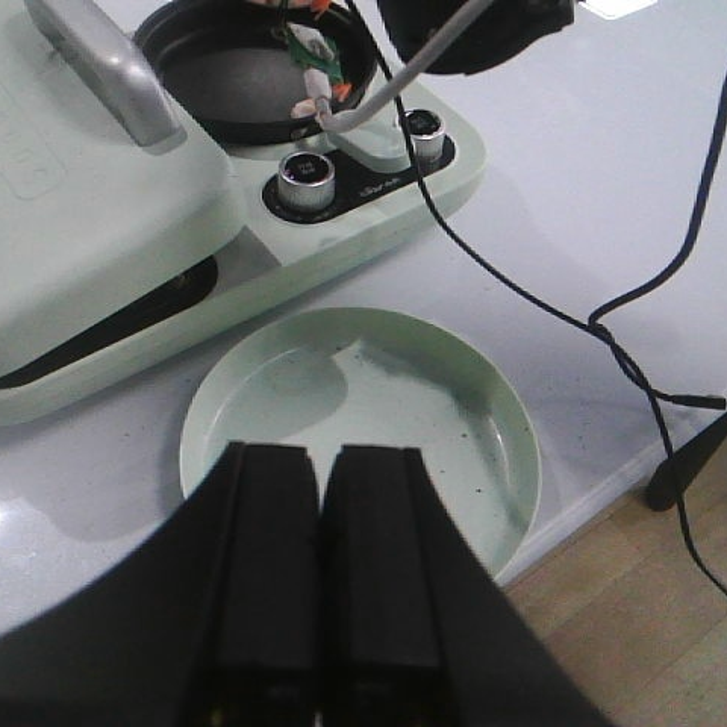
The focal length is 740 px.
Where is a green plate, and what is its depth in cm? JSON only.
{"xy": [326, 379], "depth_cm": 42.5}
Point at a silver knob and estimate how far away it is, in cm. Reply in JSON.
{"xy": [305, 173], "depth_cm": 42.9}
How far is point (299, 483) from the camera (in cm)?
10.2
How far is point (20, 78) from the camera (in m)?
0.404
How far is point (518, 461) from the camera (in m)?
0.390
